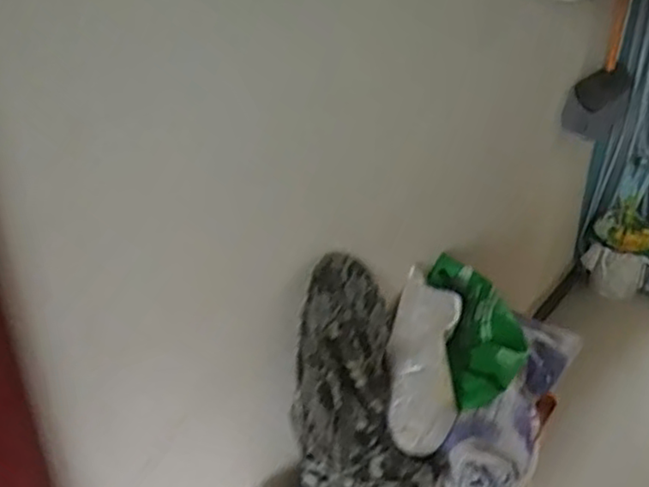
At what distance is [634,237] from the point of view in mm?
2302

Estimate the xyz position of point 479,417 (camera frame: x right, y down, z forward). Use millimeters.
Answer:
(274, 309, 1205)

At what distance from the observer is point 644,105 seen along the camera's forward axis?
84.31 inches

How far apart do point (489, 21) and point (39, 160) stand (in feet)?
3.251

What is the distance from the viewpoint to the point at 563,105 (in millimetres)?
1834

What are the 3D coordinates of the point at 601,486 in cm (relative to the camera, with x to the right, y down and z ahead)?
(74.3, 65.2, 181.2)

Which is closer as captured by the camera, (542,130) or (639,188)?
(542,130)

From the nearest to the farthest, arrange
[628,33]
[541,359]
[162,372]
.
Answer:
[162,372], [541,359], [628,33]

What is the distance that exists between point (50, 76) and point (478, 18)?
3.010 ft

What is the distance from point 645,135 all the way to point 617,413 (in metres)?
0.888

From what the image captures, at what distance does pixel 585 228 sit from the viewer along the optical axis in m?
2.363

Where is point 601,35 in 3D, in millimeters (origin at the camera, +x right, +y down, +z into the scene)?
(753, -565, 1837)

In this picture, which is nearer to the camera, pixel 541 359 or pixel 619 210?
pixel 541 359

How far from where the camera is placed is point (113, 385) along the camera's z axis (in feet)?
2.887

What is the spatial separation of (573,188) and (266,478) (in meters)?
1.423

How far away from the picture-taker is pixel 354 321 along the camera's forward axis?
3.882 feet

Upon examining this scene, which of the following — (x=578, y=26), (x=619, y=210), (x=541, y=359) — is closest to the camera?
(x=541, y=359)

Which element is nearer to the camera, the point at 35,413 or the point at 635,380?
the point at 35,413

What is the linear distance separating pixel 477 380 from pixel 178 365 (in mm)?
579

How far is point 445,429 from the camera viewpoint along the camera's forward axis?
1.177m

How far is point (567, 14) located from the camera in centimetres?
165.4

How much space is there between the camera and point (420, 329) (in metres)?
1.319

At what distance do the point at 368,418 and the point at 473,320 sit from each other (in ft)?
1.314
